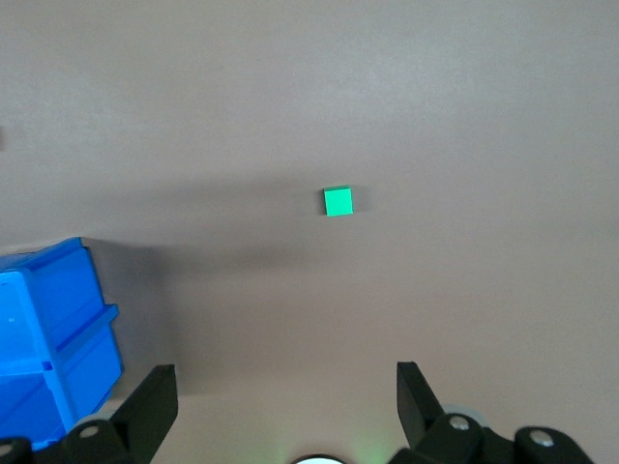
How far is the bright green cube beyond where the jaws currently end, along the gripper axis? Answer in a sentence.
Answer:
The forward offset of the bright green cube from the gripper's fingertips along the gripper's axis is 35.3 centimetres.
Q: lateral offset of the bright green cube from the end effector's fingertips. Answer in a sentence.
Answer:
Seen from the wrist camera, the bright green cube is offset from the fingertips by 5.1 centimetres right.
